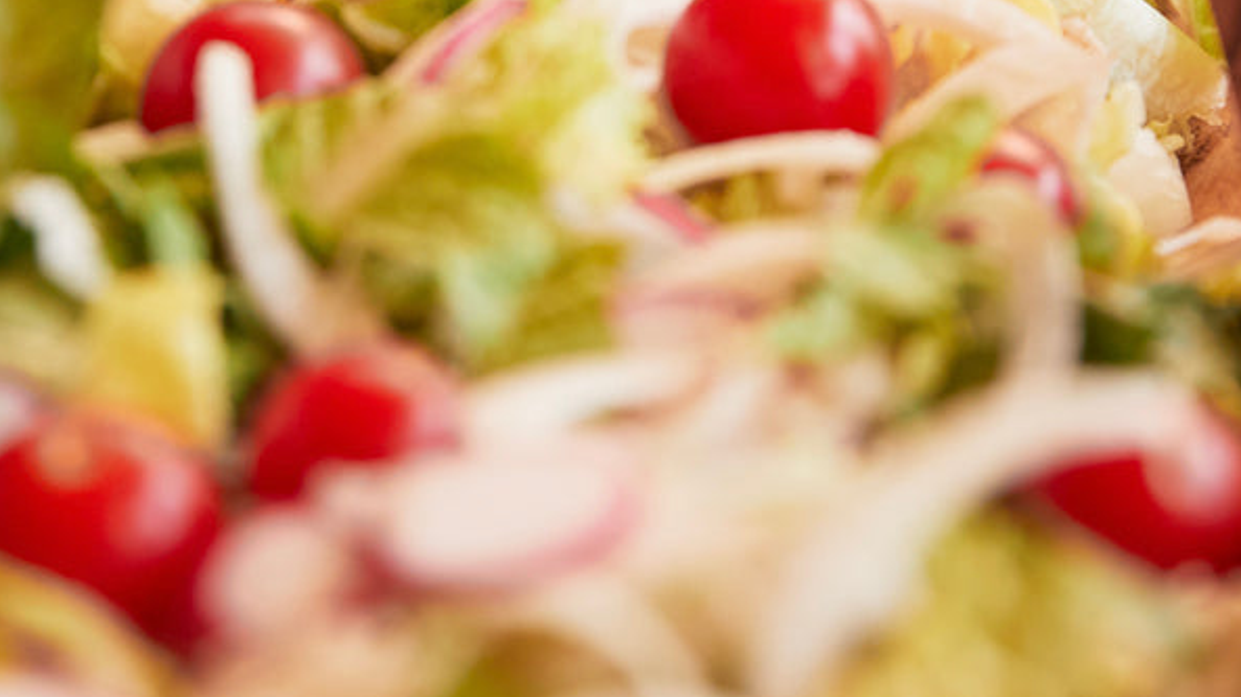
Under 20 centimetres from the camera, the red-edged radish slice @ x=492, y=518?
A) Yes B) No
B)
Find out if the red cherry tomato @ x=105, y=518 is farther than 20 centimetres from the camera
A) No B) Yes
B)
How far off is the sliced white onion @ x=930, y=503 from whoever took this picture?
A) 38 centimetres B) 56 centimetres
A)
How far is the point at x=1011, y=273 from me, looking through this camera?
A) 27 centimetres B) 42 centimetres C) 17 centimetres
B)
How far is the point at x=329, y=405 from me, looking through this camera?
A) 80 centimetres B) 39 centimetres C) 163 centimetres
B)
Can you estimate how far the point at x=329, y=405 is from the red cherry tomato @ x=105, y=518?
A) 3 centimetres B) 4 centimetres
A)
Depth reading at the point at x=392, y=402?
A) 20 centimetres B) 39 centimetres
B)
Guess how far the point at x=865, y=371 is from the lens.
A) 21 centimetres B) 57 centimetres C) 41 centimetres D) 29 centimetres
C)
